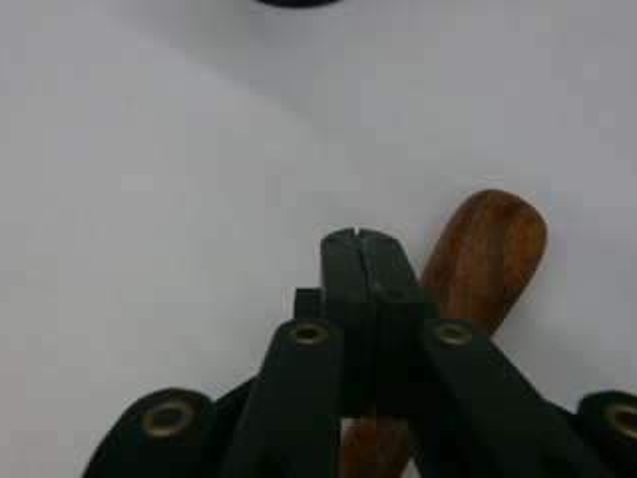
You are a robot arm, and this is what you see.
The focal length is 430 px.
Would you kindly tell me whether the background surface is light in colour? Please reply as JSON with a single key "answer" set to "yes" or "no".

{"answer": "yes"}

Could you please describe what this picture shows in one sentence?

A black gripper with its jaws closed is seen in front of a brown wooden object with a rounded end, on a plain white surface, with a bit of something dark at the top edge.

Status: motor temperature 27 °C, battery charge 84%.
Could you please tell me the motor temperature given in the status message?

The motor temperature is 27 °C.

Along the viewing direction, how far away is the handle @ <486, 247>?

about 13.0 centimetres

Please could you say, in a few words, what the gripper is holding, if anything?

Nothing that can be seen

